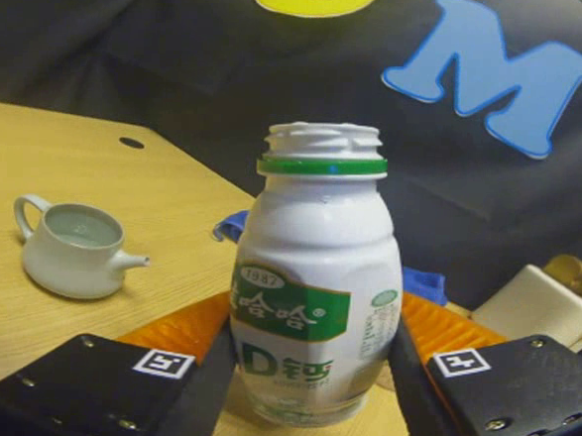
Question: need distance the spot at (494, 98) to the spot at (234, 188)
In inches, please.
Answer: ~21.4 in

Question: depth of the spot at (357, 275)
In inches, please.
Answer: ~3.4 in

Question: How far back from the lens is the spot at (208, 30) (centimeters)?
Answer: ~54.2 cm

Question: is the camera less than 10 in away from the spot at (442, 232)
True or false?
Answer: false

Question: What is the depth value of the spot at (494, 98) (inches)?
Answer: ~16.0 in

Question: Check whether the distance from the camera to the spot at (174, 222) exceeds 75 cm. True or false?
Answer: false

